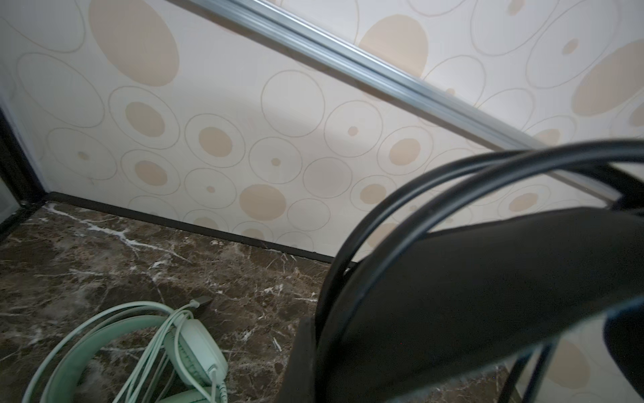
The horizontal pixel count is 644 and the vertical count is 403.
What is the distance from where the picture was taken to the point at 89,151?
0.411 meters

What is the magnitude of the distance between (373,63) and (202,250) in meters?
0.461

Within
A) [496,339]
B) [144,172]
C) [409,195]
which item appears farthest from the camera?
[144,172]

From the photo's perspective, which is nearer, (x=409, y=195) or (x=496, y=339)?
(x=496, y=339)

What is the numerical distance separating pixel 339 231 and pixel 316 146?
9.59 inches

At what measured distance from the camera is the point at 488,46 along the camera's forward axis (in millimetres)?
314

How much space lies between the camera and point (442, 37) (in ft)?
1.008

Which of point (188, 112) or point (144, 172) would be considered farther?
point (144, 172)

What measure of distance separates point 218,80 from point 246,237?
1.118 ft

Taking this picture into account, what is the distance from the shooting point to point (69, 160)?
420 millimetres

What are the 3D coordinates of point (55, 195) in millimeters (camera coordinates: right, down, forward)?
(-532, -11, 454)

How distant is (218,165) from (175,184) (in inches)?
4.32

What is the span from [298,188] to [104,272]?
37.2 centimetres

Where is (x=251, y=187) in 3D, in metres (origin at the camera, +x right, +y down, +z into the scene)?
(-0.144, -0.028, 0.480)

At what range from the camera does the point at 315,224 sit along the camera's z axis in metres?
0.563

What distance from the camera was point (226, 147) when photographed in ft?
1.366

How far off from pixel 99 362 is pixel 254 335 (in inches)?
8.65

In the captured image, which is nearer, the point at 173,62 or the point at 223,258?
the point at 173,62

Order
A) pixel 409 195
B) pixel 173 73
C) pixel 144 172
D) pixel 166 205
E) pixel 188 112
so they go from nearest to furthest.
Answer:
pixel 409 195 < pixel 173 73 < pixel 188 112 < pixel 144 172 < pixel 166 205

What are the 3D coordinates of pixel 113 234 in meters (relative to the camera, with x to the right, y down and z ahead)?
(-0.402, 0.060, 0.438)

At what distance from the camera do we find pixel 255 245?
1.789 feet

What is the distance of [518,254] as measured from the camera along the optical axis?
0.211 feet

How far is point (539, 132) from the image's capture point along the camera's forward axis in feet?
1.322
